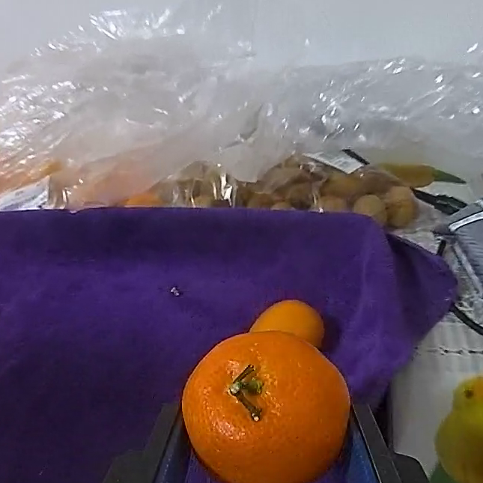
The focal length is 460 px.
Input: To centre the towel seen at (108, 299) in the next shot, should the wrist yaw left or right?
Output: left
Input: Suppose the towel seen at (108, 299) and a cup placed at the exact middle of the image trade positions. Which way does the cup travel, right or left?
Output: left
